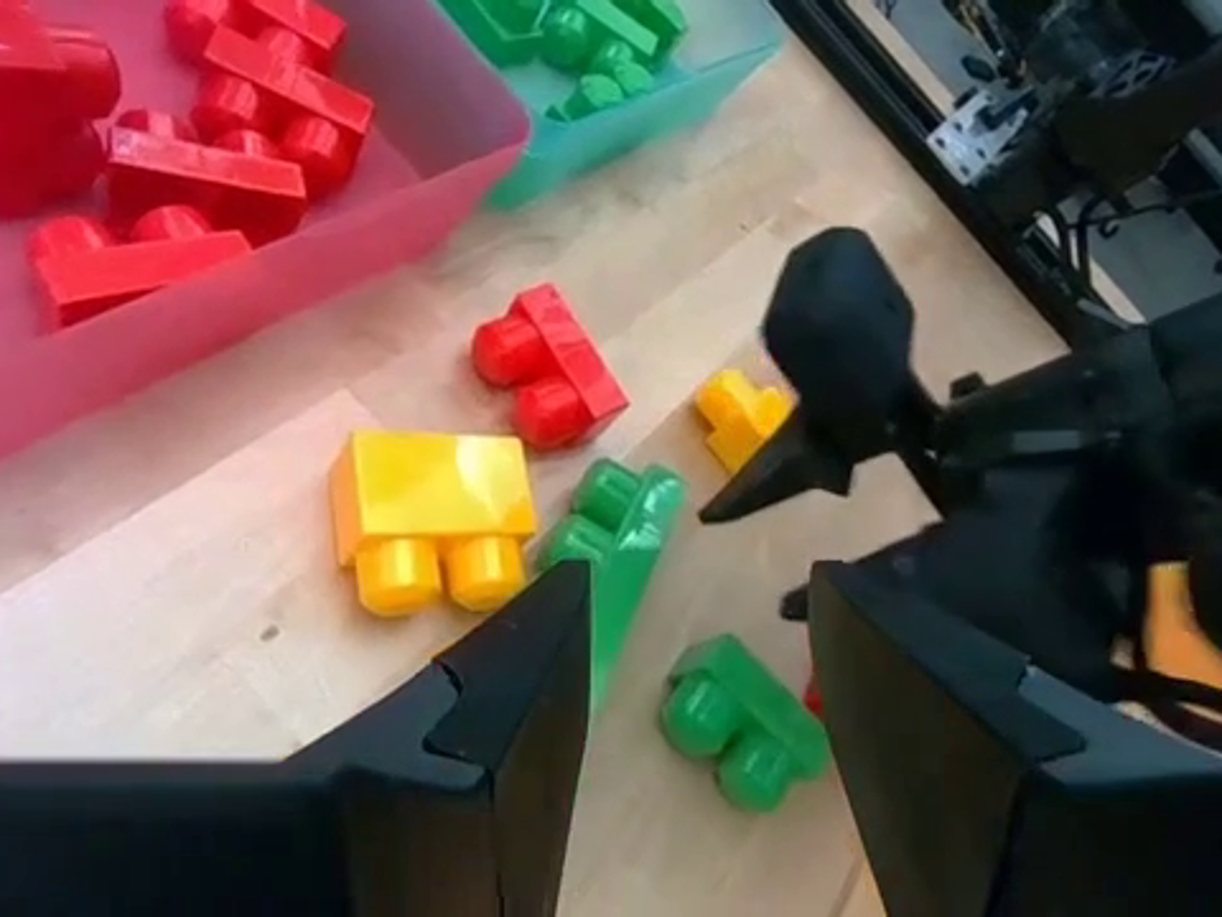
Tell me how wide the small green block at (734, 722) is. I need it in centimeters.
about 4 cm
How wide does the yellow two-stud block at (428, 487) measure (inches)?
about 3 in
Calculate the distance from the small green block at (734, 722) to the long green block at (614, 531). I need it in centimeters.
about 9 cm
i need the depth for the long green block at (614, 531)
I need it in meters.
about 0.32 m
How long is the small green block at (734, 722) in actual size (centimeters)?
about 6 cm
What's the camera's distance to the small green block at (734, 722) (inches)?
about 12 in
